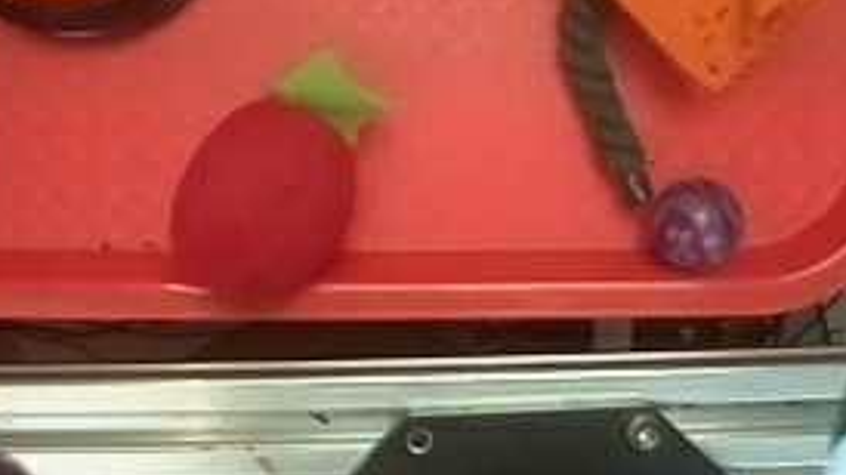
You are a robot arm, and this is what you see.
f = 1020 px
Input: gripper aperture needed for the small purple bead seen at <696, 220> in inches?
Output: 1.0
Input: Looking at this photo, what's the depth of the small purple bead seen at <696, 220> in inches?
Output: 11.1
